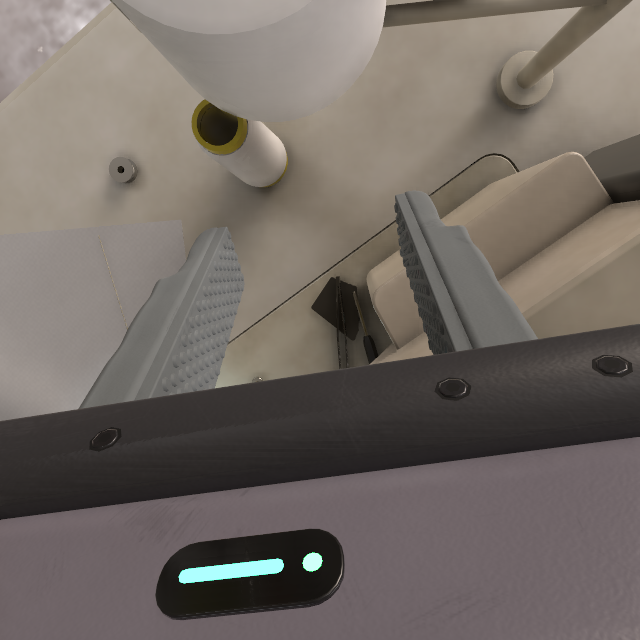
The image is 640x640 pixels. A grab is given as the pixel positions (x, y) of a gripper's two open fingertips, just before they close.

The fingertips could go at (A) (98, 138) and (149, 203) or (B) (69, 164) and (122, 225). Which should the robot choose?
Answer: A

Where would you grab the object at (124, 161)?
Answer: [[119, 195], [130, 146]]

